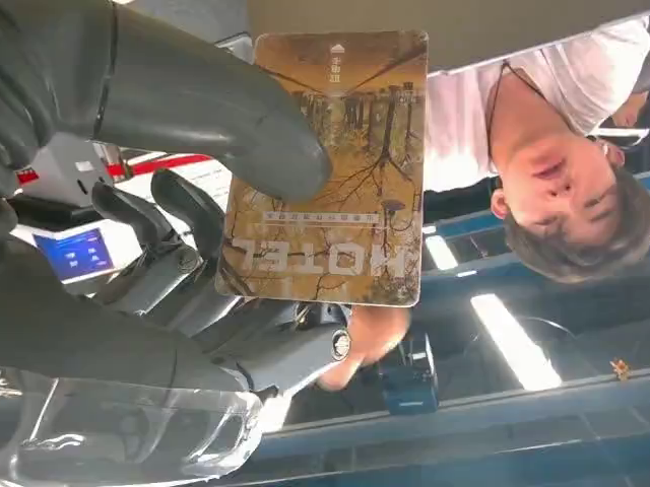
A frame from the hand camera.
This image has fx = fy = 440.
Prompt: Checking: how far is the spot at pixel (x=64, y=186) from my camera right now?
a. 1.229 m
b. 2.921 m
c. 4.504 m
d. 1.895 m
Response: a

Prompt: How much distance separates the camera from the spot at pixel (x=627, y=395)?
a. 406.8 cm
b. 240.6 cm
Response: b

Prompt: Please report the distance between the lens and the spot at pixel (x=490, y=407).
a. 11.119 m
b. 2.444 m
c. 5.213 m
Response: b

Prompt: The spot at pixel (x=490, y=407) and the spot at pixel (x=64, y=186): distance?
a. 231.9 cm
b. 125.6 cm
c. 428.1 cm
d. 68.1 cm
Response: a

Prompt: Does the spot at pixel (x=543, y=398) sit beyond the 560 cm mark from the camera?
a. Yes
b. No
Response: b

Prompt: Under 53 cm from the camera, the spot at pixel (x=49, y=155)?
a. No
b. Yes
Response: a

